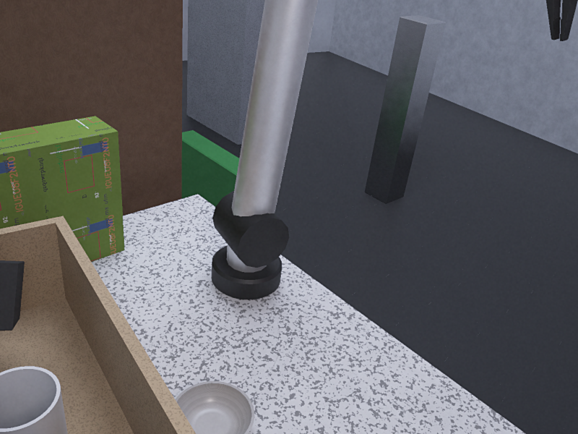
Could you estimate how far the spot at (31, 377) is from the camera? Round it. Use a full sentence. From the viewpoint of this photo, the spot at (31, 377) is 49 centimeters away.
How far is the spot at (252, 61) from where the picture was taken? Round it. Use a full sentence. From the viewpoint of this photo, the spot at (252, 61) is 260 centimeters away.
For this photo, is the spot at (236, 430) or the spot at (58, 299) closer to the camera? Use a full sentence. Of the spot at (236, 430) and the spot at (58, 299), nearest the camera position is the spot at (236, 430).
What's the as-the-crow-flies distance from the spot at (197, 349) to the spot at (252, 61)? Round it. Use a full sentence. The segment joining the spot at (197, 349) and the spot at (252, 61) has a length of 215 centimeters.
